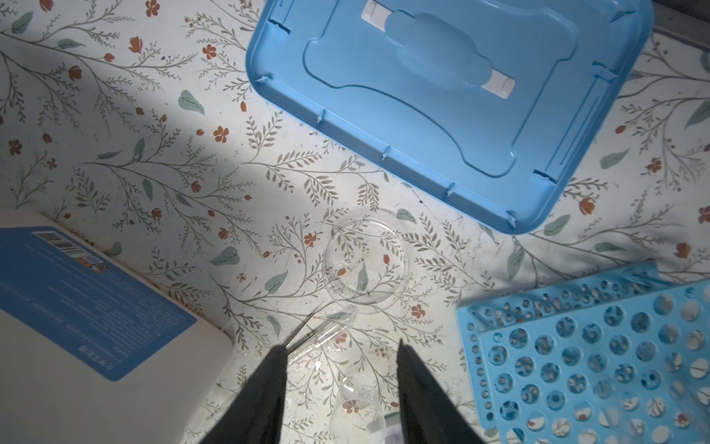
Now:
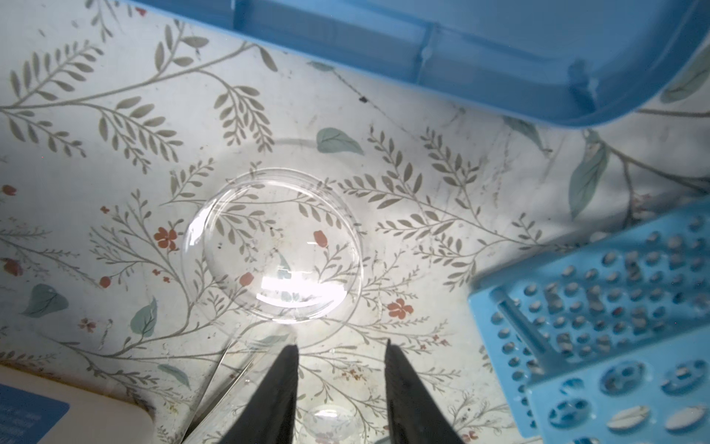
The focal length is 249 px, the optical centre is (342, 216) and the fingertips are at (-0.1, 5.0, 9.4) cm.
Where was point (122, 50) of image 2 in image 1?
[329, 159]
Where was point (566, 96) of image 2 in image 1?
[505, 222]
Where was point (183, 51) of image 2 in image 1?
[353, 165]
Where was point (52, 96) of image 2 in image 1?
[292, 166]
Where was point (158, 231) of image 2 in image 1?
[307, 235]
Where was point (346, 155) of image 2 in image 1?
[408, 222]
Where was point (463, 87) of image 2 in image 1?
[463, 207]
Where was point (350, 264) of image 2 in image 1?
[397, 277]
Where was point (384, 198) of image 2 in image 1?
[421, 246]
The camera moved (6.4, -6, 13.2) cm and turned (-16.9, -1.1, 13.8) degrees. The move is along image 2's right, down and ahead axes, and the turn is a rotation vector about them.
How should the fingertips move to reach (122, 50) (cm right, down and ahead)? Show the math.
In image 1: (329, 159)
Lens distortion: small
With the camera's turn undone = (329, 159) rotated by (16.9, 1.1, -13.8) degrees = (308, 79)
Disparity in x = 308 - 122 = 186 px
Pixels from centre = 308 - 342 = -34 px
Depth = (focal length * move right - pixels from centre * move ahead) / disparity = (249 * 6.4 - (-34) * 13.2) / 186 = (1593.6 - (-448.8)) / 186 = 2042.4 / 186 = 11.0 cm
Right of the camera: about -9.7 cm
Down from the camera: about -6.9 cm
Offset = (right, down, depth) - fingertips = (-9.7, -6.9, 11.0) - (-0.1, 5.0, 9.4) = (-9.6, -11.9, 1.6) cm
Between the fingers? no
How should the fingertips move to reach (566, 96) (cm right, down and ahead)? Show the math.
In image 1: (505, 222)
Lens distortion: small
With the camera's turn undone = (505, 222) rotated by (16.9, 1.1, -13.8) degrees = (510, 103)
Disparity in x = 510 - 566 = -56 px
Pixels from centre = 510 - 342 = 168 px
Depth = (focal length * move right - pixels from centre * move ahead) / disparity = (249 * 6.4 - 168 * 13.2) / (-56) = (1593.6 - 2217.6) / (-56) = -624 / (-56) = 11.1 cm
Right of the camera: about 10.0 cm
Down from the camera: about -5.1 cm
Offset = (right, down, depth) - fingertips = (10.0, -5.1, 11.1) - (-0.1, 5.0, 9.4) = (10.1, -10.1, 1.7) cm
Between the fingers? no
